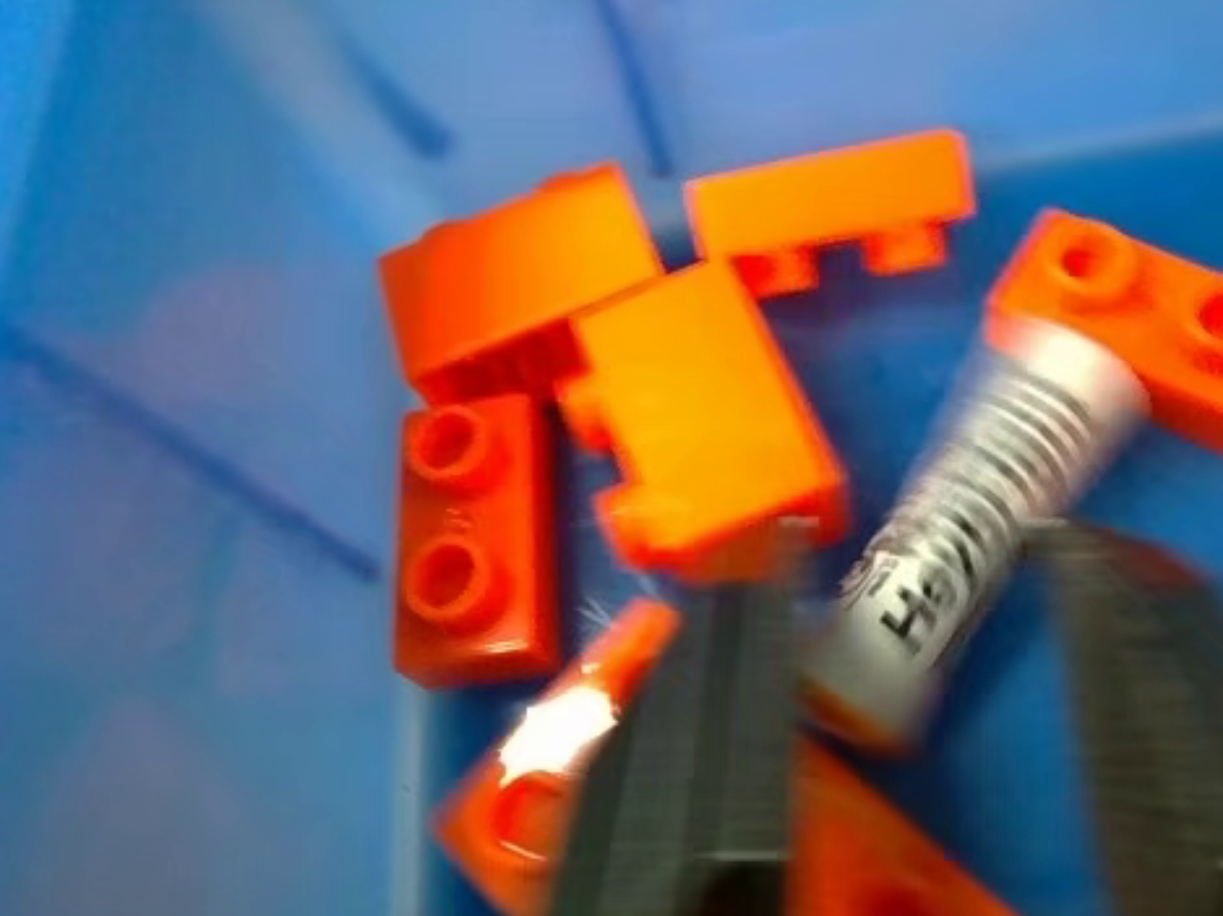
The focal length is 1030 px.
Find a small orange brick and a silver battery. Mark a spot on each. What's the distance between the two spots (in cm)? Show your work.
Small orange brick: pixel (1146, 324), depth ≈ 12.1 cm
Silver battery: pixel (958, 546), depth ≈ 11.0 cm
Difference across the image ≈ 3.5 cm
Depth difference = 12.1 − 11.0 = 1.1 cm
Distance = √(difference across the image² + depth difference²) = √(3.5² + 1.1²) = 3.7 cm
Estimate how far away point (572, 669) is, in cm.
12.1
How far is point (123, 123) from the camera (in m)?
0.095
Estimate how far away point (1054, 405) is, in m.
0.116
